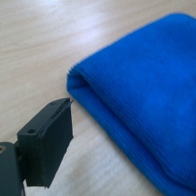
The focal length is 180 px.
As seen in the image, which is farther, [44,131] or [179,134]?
[179,134]

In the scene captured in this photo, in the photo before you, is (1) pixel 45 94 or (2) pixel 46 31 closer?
(1) pixel 45 94

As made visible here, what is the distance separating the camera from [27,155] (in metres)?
0.069

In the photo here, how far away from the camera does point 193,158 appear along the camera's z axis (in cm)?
10.6

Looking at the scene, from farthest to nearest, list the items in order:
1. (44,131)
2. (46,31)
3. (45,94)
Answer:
(46,31) > (45,94) > (44,131)

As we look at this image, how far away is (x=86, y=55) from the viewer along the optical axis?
19.2 centimetres

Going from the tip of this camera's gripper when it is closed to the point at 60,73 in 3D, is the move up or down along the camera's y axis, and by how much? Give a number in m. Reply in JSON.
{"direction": "up", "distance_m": 0.031}

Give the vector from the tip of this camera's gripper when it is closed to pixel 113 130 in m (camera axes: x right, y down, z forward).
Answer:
(-0.010, 0.017, 0.021)

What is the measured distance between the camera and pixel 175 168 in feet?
0.345

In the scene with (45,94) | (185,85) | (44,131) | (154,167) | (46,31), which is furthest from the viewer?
(46,31)

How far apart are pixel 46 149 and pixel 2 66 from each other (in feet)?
0.478

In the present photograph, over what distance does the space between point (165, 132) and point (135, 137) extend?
0.071ft

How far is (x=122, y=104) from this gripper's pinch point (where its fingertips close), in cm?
1.4

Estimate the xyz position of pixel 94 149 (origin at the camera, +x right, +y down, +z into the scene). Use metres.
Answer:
(-0.002, 0.038, 0.133)

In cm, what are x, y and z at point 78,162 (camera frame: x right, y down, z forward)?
(-1.3, 4.6, 12.8)

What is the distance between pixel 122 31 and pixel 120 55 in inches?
3.30

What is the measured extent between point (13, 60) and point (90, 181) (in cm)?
14.2

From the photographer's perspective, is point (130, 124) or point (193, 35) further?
point (193, 35)

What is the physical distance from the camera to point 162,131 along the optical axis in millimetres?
115

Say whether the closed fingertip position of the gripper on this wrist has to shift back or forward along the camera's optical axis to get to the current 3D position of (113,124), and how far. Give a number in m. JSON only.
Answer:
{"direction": "forward", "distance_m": 0.022}

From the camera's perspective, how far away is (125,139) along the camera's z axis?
127 millimetres

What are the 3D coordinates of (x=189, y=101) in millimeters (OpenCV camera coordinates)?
(71, 3, 132)

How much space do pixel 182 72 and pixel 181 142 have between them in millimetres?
65

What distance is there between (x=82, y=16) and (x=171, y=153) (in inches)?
7.95

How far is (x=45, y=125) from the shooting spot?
7.3 centimetres

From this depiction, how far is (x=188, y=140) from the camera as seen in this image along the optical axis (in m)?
0.111

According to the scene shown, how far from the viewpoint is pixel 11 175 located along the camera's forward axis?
5.3 cm
